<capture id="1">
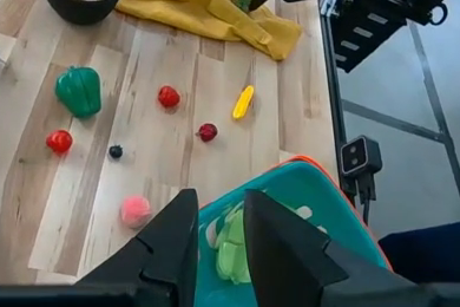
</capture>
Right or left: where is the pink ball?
Left
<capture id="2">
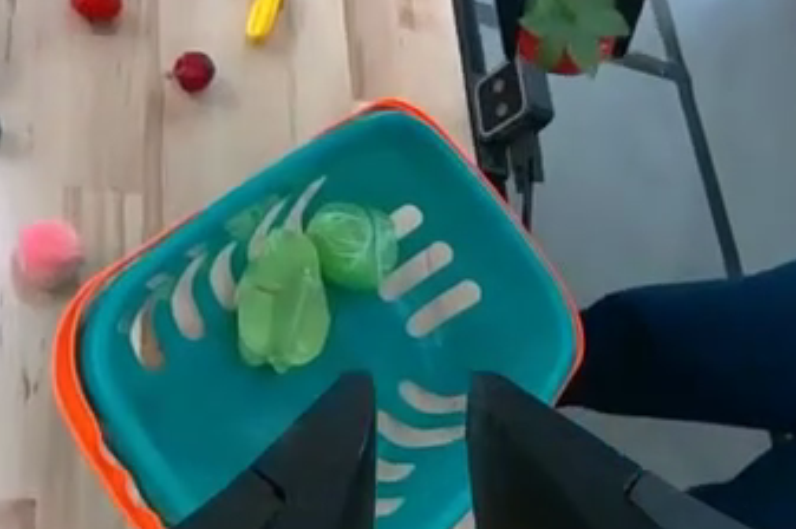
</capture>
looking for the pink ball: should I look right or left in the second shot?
Left
